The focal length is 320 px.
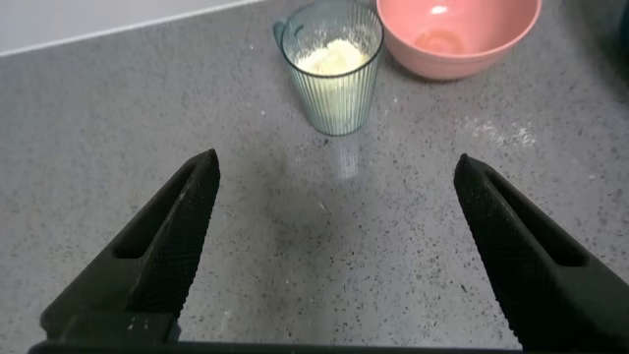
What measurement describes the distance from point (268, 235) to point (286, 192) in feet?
0.154

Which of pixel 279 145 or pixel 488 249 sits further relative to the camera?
pixel 279 145

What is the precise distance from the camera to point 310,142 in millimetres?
345

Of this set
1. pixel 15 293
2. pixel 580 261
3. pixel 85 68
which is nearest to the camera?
pixel 580 261

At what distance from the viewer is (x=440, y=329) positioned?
26.3 cm

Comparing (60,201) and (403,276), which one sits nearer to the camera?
(403,276)

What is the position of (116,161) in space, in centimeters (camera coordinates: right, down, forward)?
(-22.4, -1.6, 36.8)

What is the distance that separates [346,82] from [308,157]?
0.354 feet

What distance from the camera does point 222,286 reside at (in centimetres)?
30.0

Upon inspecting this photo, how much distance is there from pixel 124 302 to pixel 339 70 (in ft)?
0.900

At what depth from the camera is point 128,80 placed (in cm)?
41.4

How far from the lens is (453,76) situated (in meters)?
0.310

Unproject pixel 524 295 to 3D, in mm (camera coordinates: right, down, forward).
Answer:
(55, 31, 81)

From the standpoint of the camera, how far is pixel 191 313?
294mm

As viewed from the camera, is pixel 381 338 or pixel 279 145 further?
pixel 279 145

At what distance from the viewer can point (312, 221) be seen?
312 mm

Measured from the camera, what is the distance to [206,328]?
28.7 centimetres

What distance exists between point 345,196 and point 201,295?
167 millimetres

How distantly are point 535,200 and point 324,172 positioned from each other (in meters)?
0.199

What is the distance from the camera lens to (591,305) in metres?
0.064

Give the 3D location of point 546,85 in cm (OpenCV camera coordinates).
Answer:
(25.2, -9.6, 33.2)

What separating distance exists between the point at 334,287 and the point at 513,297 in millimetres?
215

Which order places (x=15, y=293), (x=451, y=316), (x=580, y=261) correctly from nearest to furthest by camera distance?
(x=580, y=261)
(x=451, y=316)
(x=15, y=293)
